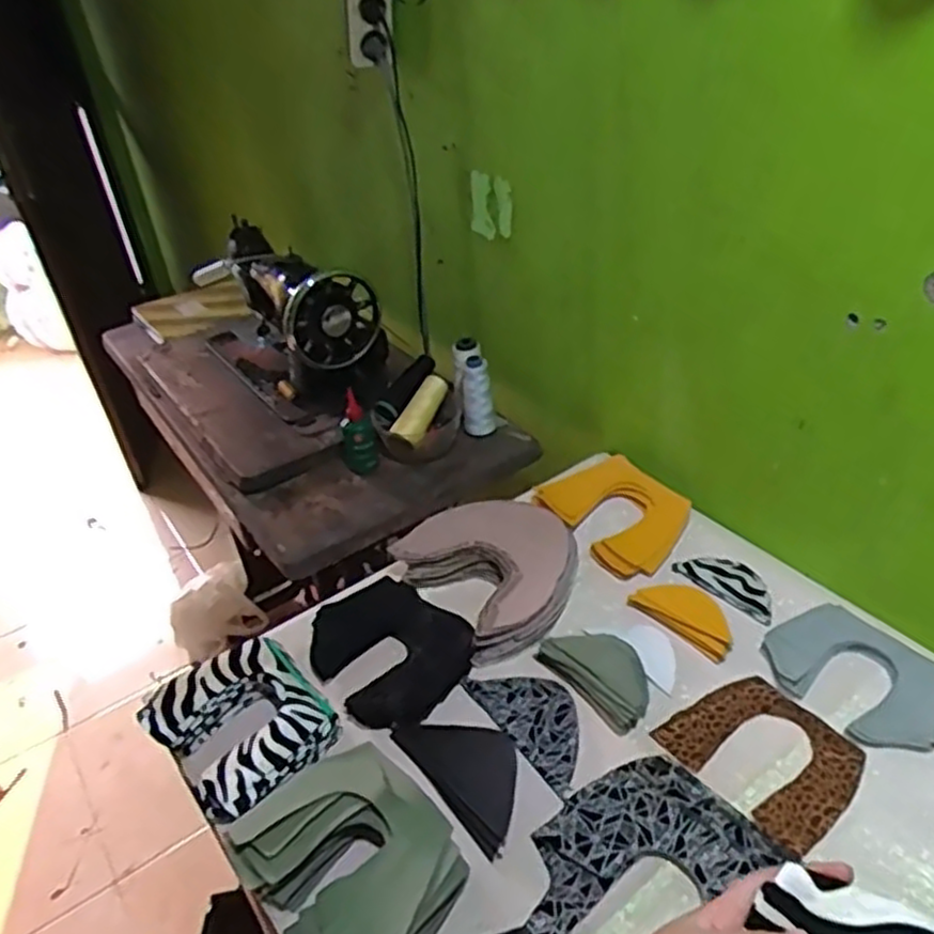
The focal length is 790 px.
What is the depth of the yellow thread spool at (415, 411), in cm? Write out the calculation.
Endpoints: (444, 379), (399, 442)
Real size ≈ 10.7 cm
Size in pixels = sqrt((444 - 399)^2 + (442 - 379)^2) = 77 px
Distance from the camera = focal length * real size / size in pixels = 790 * 10.7 / 77 = 109.8 cm
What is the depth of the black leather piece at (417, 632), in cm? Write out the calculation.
Endpoints: (322, 606), (429, 714)
Real size ≈ 15.4 cm
Size in pixels = sqrt((429 - 322)^2 + (714 - 606)^2) = 152 px
Distance from the camera = focal length * real size / size in pixels = 790 * 15.4 / 152 = 80.0 cm
